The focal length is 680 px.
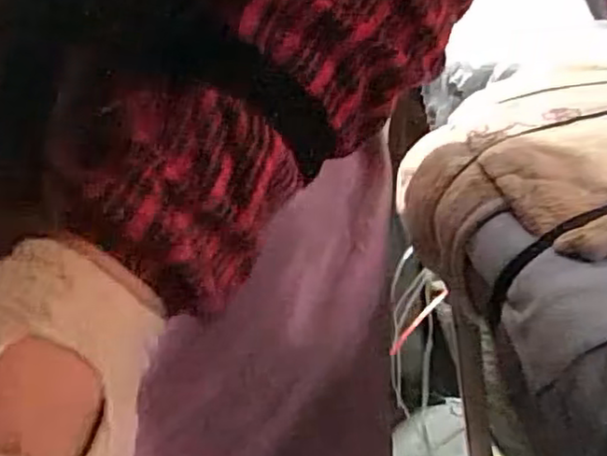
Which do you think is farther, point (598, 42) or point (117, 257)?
point (598, 42)

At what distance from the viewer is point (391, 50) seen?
0.878 ft

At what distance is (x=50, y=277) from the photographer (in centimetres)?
22.9

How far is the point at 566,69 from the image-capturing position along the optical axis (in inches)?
26.62

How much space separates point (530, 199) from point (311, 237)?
0.13 m

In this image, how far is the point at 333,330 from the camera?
1.316 feet

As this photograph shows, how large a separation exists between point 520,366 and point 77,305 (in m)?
0.17

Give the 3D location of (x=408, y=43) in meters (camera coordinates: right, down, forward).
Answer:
(0.043, -0.076, 0.271)

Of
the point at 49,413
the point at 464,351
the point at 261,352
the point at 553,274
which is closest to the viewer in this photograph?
the point at 49,413

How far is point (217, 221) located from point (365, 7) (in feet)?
0.33

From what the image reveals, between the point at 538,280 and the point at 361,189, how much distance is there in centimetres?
14.8

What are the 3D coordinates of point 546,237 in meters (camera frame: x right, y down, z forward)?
(0.120, 0.005, 0.325)

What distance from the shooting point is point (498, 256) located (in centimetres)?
34.7

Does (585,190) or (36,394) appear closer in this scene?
(36,394)

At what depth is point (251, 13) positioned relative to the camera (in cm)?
25.5

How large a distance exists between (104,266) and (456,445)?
0.87 meters

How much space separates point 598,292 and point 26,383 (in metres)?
0.21

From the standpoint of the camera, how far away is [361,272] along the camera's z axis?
0.41m

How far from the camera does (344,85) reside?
0.27m

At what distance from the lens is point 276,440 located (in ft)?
1.29

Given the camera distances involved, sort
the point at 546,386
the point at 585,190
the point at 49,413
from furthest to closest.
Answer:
the point at 585,190
the point at 546,386
the point at 49,413

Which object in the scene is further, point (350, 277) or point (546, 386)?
point (350, 277)

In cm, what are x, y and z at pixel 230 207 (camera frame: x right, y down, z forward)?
(-2.5, -0.8, 24.9)
